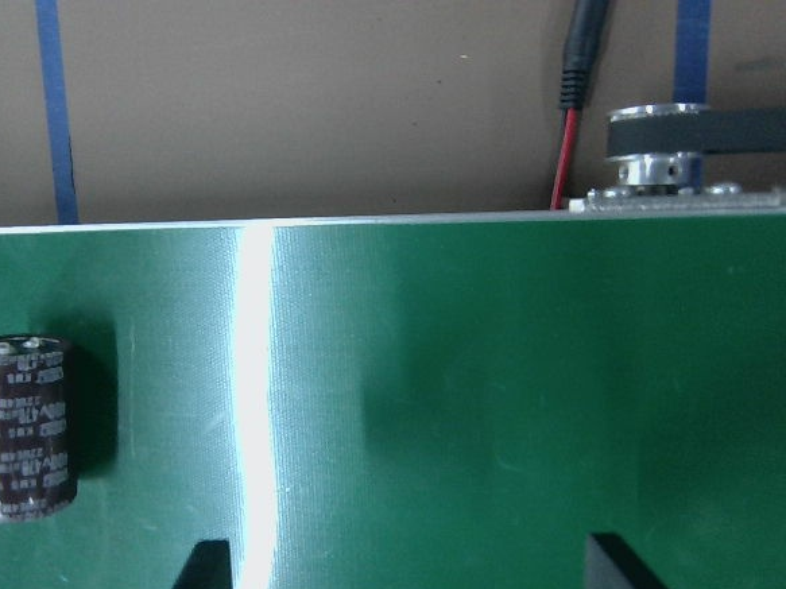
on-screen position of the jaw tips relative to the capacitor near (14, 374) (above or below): below
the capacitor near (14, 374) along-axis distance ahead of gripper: 2.5 centimeters
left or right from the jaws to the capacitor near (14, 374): left
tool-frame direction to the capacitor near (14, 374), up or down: up
